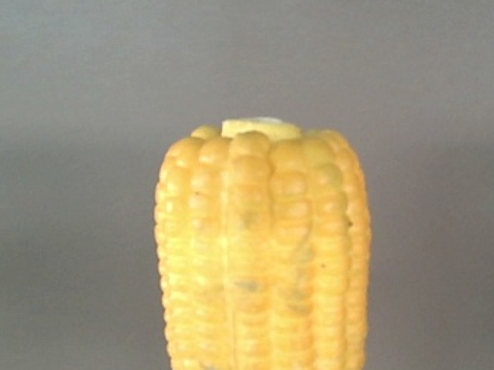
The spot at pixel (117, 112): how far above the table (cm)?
0.0 cm.

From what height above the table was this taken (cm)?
34.4 cm.

